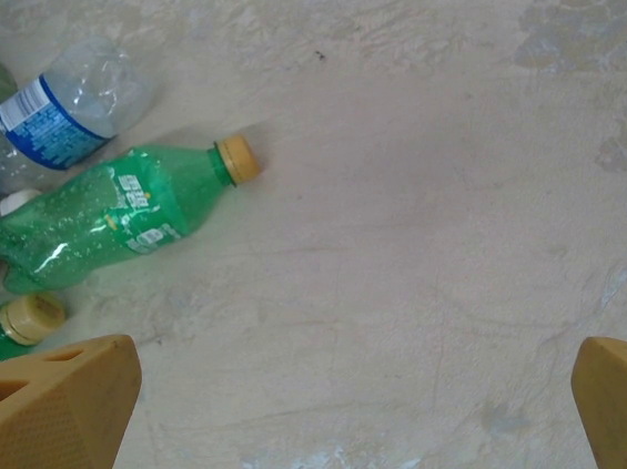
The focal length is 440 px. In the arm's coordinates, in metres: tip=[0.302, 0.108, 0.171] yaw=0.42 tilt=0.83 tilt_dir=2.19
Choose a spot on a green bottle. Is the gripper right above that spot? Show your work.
Green bottle: at (139, 202)
Going straight down, the gripper lands at: (419, 356)
Error right in the image ≈ -0.150 m
Error up in the image ≈ 0.083 m
Image right, in the arm's axes = (cos(yaw), sin(yaw)) = (cos(0.42), sin(0.42)) = (0.913, 0.408)
Image up, in the arm's axes = (-sin(yaw), cos(yaw)) = (-0.408, 0.913)
Move = error right × image right + error up × image up = -0.150 × (0.913, 0.408) + 0.083 × (-0.408, 0.913) = (-0.171, 0.015) m
Goal = tip + move = (0.302, 0.108) + (-0.171, 0.015) = (0.131, 0.123) m
Length of the move = √((-0.171)² + 0.015²) = 0.172 m
Lined up (within 0.02 m)? 0.172 ≥ 0.02, so no
